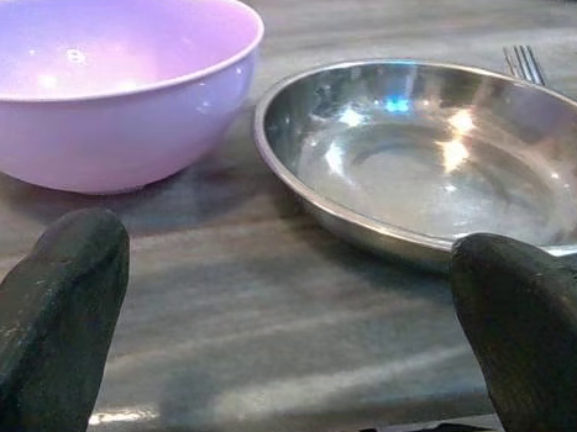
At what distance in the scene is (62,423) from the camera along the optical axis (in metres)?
0.067

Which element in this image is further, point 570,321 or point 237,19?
point 237,19

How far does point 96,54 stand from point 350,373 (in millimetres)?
203

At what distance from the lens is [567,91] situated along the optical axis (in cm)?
31.3

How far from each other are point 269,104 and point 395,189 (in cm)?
6.7

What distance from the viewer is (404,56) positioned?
0.365 m

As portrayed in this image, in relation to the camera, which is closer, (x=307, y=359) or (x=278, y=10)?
(x=307, y=359)

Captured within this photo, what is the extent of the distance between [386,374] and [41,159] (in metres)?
0.140

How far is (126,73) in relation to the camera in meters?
0.257

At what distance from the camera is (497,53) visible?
37.4 centimetres

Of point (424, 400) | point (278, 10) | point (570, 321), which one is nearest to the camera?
point (570, 321)

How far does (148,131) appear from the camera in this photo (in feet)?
0.566

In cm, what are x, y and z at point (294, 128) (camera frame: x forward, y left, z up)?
(22.6, -0.3, 3.9)

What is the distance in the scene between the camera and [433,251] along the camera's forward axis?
0.533ft

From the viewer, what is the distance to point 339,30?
407 millimetres

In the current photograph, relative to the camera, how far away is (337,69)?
0.253 m

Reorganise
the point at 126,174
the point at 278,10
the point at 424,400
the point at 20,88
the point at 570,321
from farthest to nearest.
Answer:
the point at 278,10, the point at 20,88, the point at 126,174, the point at 424,400, the point at 570,321

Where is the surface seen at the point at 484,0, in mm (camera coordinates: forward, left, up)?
(490, -188, 207)

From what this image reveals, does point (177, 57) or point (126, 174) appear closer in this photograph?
point (126, 174)

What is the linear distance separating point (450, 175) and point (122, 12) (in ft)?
0.609

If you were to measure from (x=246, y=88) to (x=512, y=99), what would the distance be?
13.8 cm

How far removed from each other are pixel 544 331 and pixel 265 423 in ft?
0.317

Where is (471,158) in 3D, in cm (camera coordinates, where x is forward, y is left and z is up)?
(24.2, -8.6, 2.7)
